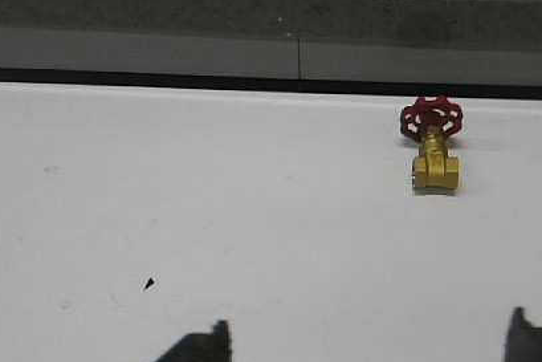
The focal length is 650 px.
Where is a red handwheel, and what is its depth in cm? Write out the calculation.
Position in the image: (431, 112)
Edges: (400, 120), (462, 116)
Size in pixels = √((462 − 400)² + (120 − 116)²) = 62 px
True size ≈ 5.0 cm
Distance = focal length × true size / size in pixels = 650 × 5.0 / 62 = 52.4 cm
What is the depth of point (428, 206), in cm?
49.5
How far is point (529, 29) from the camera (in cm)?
55.0
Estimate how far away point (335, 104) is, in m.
0.584
